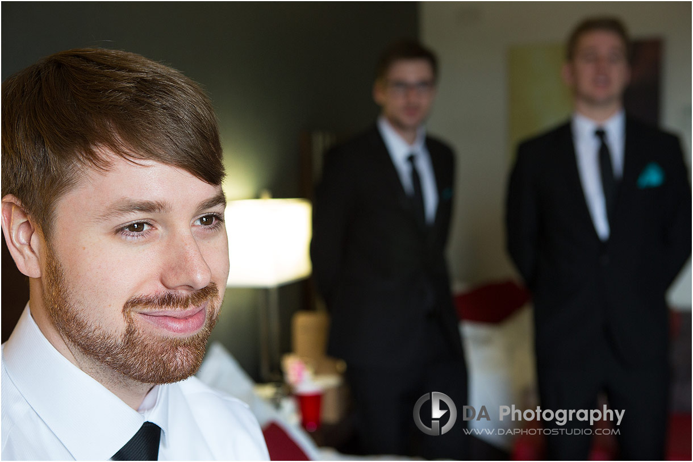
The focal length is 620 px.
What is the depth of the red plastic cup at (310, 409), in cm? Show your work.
Endpoints: (309, 392), (309, 432)
Real size ≈ 15.9 cm
Size in the image = 432 − 392 = 40 px
Distance = focal length × real size / size in the image = 620 × 15.9 / 40 = 246.4 cm
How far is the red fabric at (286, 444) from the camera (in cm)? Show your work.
Endpoints: (271, 422), (304, 460)
Real size ≈ 13.5 cm
Size in the image = √((304 − 271)² + (460 − 422)²) = 50 px
Distance = focal length × real size / size in the image = 620 × 13.5 / 50 = 167.4 cm
